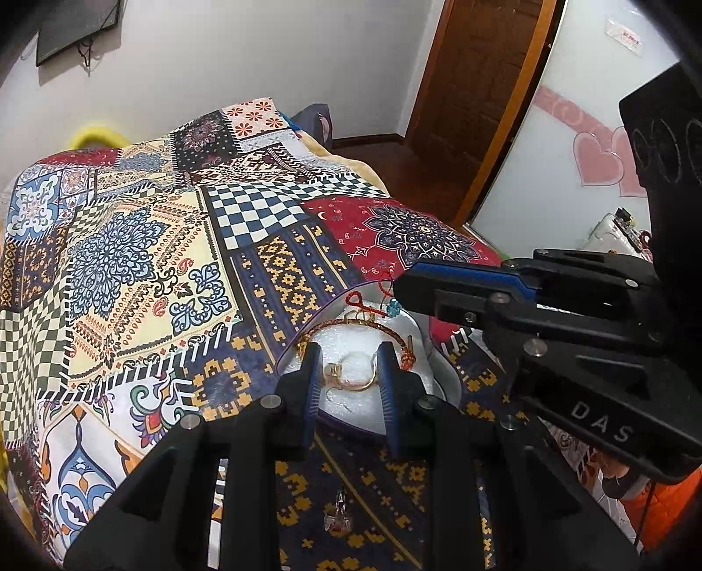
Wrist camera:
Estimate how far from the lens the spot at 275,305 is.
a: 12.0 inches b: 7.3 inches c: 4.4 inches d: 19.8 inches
b
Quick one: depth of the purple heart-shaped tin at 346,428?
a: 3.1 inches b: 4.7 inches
b
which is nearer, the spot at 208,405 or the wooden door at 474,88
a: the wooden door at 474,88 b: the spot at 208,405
b
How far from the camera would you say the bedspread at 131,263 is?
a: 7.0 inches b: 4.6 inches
a
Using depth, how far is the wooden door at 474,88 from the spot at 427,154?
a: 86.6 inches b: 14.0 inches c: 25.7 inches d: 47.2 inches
c
